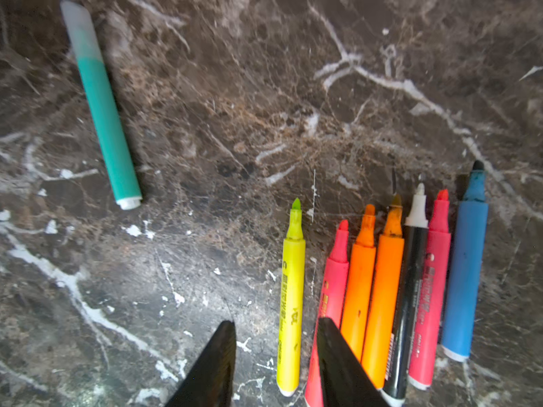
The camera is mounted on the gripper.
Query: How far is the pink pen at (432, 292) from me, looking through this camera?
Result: Approx. 14.5 cm.
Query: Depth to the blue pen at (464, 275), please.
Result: Approx. 14.5 cm.
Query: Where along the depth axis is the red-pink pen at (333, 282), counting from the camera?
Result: Approx. 15.1 cm.
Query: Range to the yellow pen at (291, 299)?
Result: Approx. 15.1 cm.
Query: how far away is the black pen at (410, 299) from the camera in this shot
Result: Approx. 14.7 cm.
